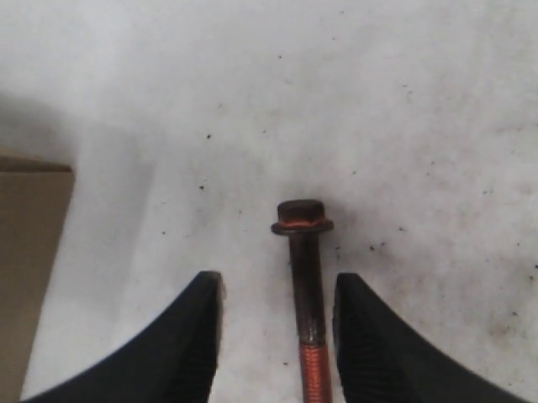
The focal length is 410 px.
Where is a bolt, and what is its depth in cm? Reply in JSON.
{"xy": [306, 268], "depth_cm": 13.7}
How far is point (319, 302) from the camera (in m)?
0.138
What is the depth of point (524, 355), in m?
0.139
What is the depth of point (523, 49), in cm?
13.6
